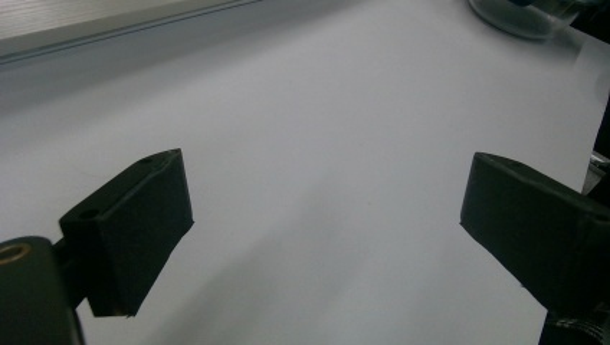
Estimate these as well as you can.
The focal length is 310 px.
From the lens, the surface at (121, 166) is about six inches away.
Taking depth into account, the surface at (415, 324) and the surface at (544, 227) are four inches apart.
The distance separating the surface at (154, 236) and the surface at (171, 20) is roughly nine inches.
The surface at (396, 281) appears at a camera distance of six inches.
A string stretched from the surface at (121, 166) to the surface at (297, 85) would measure five inches.
